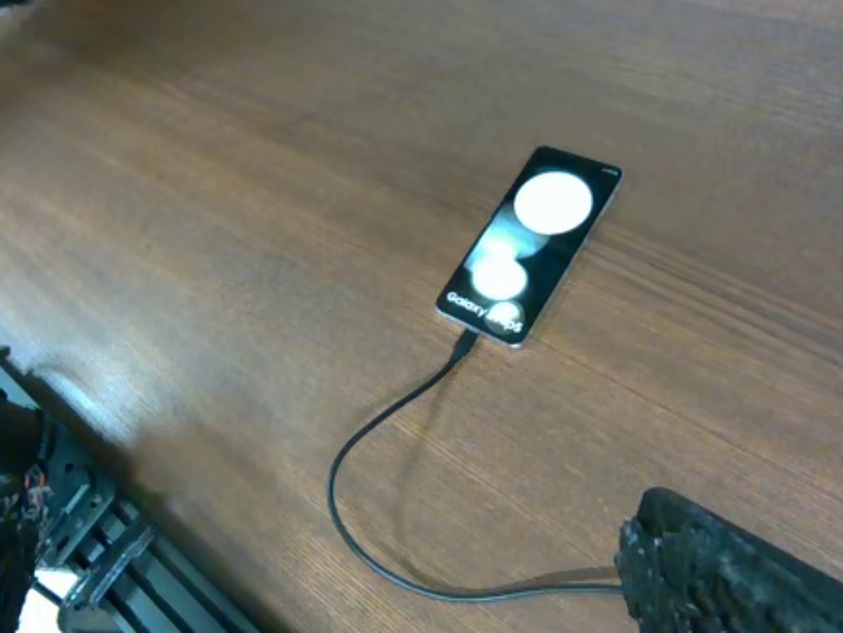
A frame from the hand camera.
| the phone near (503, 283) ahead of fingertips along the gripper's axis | 14 inches |
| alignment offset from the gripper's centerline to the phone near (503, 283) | Right 5 inches and down 5 inches |
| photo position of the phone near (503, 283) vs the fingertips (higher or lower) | Higher |
